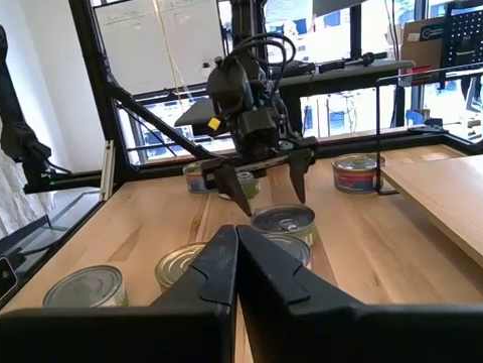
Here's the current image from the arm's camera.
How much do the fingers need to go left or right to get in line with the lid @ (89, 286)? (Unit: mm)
Maybe 136 mm to the left.
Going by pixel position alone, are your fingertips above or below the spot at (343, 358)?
The fingertips appear above the spot at (343, 358) in the camera image.
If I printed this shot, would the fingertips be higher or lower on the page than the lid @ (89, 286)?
The fingertips are higher in the shot.
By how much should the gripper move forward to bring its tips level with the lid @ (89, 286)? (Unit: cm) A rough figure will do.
19 cm in the pointing direction.
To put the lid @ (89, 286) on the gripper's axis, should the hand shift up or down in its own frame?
It's down.
